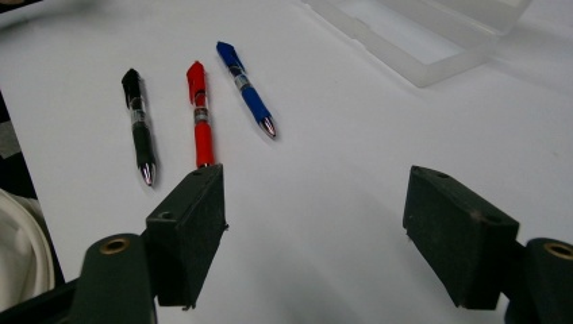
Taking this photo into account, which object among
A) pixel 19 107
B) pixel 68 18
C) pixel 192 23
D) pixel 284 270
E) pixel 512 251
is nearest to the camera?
pixel 512 251

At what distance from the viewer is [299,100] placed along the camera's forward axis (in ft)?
0.755

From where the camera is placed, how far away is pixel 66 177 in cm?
20.1

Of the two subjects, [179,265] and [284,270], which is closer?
[179,265]

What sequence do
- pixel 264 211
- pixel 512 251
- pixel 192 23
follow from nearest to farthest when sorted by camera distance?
pixel 512 251 → pixel 264 211 → pixel 192 23

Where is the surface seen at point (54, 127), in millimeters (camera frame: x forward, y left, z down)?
(238, 189, -28)

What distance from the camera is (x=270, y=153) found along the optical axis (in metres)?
0.198

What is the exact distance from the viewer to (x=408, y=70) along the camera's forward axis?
0.231 m

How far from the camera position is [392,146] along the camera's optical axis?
0.191m

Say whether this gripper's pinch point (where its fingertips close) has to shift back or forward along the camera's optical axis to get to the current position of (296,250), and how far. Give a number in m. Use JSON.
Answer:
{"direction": "forward", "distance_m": 0.040}

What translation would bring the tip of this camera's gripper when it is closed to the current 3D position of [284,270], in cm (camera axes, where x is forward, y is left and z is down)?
(3.4, 1.0, 4.8)

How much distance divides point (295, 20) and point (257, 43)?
2.24 inches

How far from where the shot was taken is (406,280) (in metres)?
0.138

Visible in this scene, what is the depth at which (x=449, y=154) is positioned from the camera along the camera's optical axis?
0.602 ft

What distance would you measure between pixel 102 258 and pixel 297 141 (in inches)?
6.01

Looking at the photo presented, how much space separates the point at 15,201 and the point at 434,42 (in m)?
0.344

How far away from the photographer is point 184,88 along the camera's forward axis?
0.256 m

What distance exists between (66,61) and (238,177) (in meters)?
0.265

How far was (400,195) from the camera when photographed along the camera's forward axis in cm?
16.8

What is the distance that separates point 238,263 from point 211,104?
13.6 centimetres

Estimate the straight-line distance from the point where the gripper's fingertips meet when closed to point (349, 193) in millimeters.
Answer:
66

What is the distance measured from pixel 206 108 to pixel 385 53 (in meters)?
0.157

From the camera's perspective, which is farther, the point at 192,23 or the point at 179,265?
the point at 192,23

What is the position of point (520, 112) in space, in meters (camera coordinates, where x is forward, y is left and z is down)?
(0.201, -0.162, -0.034)

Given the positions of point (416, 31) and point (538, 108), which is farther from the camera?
point (416, 31)

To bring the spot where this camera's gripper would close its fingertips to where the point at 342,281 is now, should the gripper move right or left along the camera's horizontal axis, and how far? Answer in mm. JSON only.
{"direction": "right", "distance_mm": 18}

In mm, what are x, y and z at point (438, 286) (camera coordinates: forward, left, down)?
(135, -70, 58)
